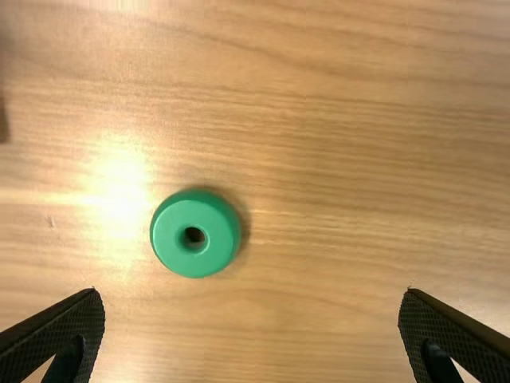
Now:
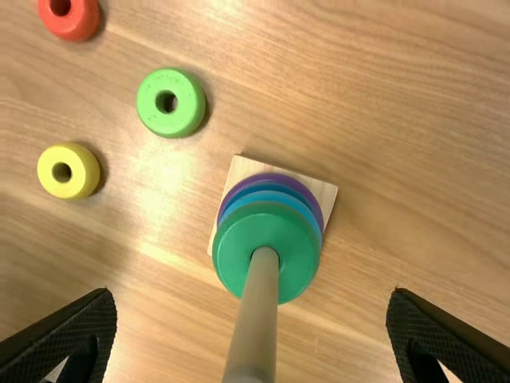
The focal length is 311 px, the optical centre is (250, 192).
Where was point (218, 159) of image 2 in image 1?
out of view
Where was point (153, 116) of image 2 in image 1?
out of view
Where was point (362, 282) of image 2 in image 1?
[62, 127]
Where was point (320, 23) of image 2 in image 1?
out of view
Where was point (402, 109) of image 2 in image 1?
out of view
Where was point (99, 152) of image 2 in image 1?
out of view
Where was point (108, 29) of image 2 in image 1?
out of view
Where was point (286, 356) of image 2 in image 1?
[31, 256]
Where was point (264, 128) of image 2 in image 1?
out of view
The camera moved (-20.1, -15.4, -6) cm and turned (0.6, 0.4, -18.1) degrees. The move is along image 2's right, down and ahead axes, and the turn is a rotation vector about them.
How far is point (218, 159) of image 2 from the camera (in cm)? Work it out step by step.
Same point in image 1: out of view, so can't triangulate
Depth by eye ≈ 25.5 cm
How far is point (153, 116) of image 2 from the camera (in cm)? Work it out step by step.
Same point in image 1: out of view, so can't triangulate
Depth by eye ≈ 23.5 cm
